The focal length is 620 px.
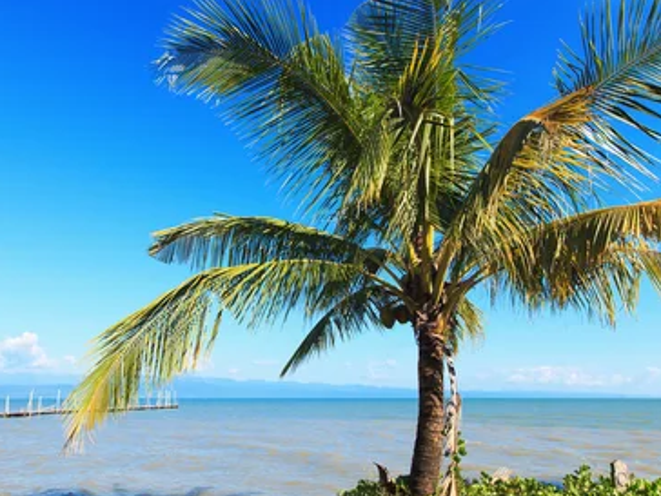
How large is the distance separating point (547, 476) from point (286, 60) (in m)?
16.1

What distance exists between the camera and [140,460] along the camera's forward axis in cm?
2366

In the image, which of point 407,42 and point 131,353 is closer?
point 131,353

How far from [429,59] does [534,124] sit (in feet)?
5.39

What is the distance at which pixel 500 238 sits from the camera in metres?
6.35

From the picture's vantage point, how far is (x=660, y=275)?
295 inches

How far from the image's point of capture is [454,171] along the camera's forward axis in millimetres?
7438

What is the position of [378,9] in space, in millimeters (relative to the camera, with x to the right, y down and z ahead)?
(549, -2744, 7092)

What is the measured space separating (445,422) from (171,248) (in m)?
4.12

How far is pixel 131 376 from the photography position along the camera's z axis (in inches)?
228

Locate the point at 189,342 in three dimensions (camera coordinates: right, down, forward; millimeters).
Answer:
(-1400, 932, 6099)

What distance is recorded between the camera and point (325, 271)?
6.97 meters

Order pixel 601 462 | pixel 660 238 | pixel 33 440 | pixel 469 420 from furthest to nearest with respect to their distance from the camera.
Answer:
1. pixel 469 420
2. pixel 33 440
3. pixel 601 462
4. pixel 660 238

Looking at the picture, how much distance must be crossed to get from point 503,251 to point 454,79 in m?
2.09

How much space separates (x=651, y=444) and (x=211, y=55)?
32.4 metres

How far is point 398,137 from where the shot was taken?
22.4 ft

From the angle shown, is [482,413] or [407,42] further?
[482,413]

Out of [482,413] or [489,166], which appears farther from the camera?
[482,413]

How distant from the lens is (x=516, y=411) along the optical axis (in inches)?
3125

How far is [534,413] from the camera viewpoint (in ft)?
241

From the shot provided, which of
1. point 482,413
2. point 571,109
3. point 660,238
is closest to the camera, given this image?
point 571,109

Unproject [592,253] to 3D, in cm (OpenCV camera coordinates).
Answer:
(259, 5, 622)

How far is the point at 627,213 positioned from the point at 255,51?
13.7 ft
